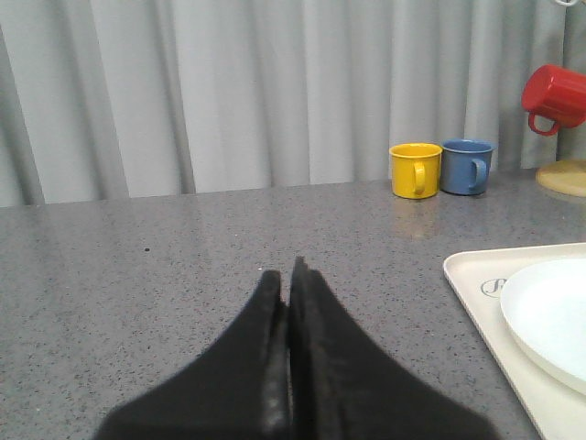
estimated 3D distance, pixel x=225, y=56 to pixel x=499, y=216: 46.0 cm
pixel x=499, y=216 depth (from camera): 59.6 cm
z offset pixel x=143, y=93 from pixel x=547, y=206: 10.2 cm
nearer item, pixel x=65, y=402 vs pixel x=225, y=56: Pixel x=65, y=402
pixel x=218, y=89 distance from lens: 71.4 cm
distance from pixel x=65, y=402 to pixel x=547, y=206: 60.3 cm
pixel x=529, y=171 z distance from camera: 75.3 cm
